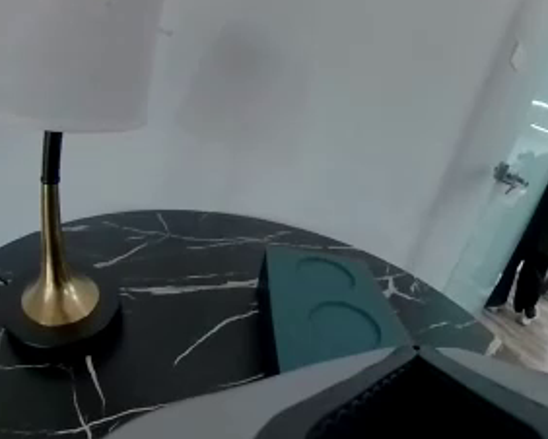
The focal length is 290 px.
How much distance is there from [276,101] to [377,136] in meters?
0.28

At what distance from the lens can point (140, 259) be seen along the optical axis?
1.440 feet

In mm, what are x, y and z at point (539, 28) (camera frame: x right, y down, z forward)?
(909, -758, 655)

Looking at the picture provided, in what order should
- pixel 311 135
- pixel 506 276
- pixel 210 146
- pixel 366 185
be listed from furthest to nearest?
pixel 506 276 > pixel 366 185 > pixel 311 135 > pixel 210 146

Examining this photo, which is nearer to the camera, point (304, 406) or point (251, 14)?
point (304, 406)

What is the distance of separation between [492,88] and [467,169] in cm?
32.3

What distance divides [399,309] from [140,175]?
1.621 feet

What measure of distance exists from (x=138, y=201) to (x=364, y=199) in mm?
530

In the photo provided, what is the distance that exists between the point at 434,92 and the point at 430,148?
7.08 inches

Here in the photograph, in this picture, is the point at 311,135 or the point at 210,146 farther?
the point at 311,135

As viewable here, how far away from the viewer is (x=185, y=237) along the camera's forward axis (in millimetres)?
517

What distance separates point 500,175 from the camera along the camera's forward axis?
0.85 metres

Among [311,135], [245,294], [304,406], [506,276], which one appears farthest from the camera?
[506,276]

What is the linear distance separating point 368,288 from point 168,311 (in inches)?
9.70

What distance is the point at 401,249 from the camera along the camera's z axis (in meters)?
0.97

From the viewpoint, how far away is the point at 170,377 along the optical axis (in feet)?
0.94

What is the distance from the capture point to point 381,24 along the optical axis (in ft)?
1.77

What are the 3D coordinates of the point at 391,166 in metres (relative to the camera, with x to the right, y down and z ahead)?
(0.314, -0.150, 0.759)

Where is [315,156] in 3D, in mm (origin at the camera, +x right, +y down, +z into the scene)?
(87, -140, 653)

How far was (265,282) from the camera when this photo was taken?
371 mm

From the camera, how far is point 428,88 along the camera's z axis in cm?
67.0

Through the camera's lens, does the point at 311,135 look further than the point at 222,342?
Yes

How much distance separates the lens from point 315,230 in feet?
2.49
